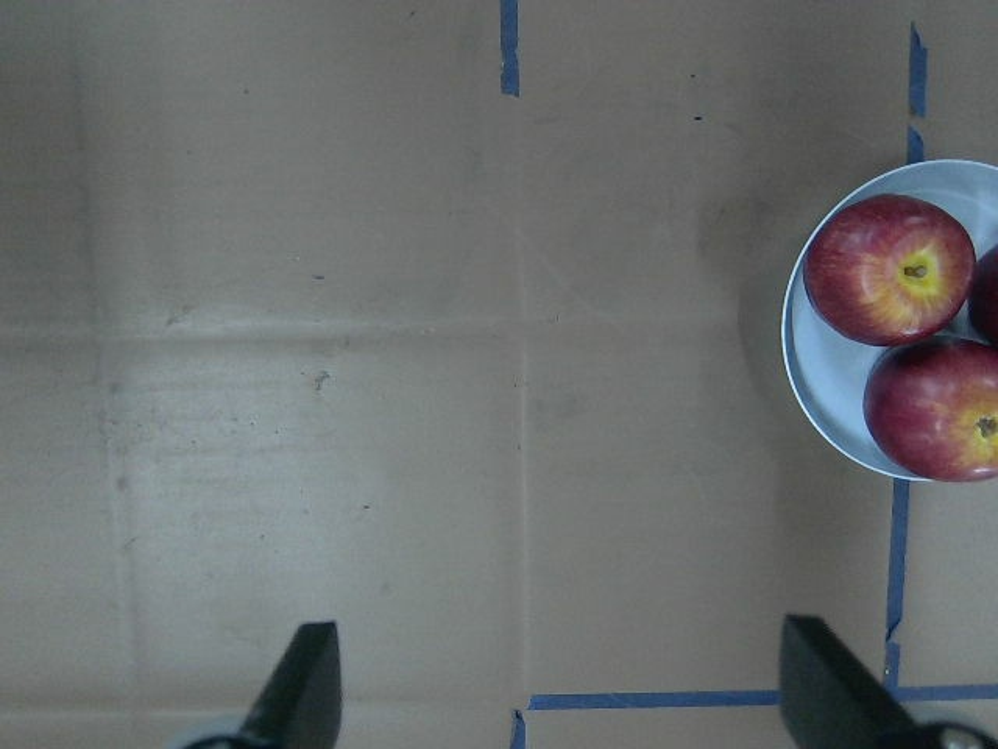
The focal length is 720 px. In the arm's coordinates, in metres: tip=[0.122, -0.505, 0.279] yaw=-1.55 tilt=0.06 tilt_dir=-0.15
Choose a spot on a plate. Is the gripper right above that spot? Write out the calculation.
Plate: at (830, 365)
Going straight down, the gripper lands at: (522, 450)
Offset right in the image ≈ 0.181 m
Offset up in the image ≈ 0.047 m
Image right, in the arm's axes = (cos(yaw), sin(yaw)) = (cos(-1.55), sin(-1.55)) = (0.021, -1.000)
Image up, in the arm's axes = (-sin(yaw), cos(yaw)) = (1.000, 0.021)
Move = offset right · image right + offset up · image up = 0.181 · (0.021, -1.000) + 0.047 · (1.000, 0.021) = (0.051, -0.180) m
New position = tip + move = (0.122, -0.505) + (0.051, -0.180) = (0.173, -0.685) m
Distance to move = √(0.051² + (-0.180)²) = 0.187 m
Lined up (within 0.02 m)? 0.187 ≥ 0.02, so no
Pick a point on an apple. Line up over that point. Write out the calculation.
Apple: at (889, 266)
Going straight down, the gripper lands at: (522, 450)
Offset right in the image ≈ 0.182 m
Offset up in the image ≈ 0.099 m
Image right, in the arm's axes = (cos(yaw), sin(yaw)) = (cos(-1.55), sin(-1.55)) = (0.021, -1.000)
Image up, in the arm's axes = (-sin(yaw), cos(yaw)) = (1.000, 0.021)
Move = offset right · image right + offset up · image up = 0.182 · (0.021, -1.000) + 0.099 · (1.000, 0.021) = (0.103, -0.180) m
New position = tip + move = (0.122, -0.505) + (0.103, -0.180) = (0.225, -0.685) m
Distance to move = √(0.103² + (-0.180)²) = 0.207 m
Lined up before the move (within 0.02 m)? 0.207 ≥ 0.02, so no
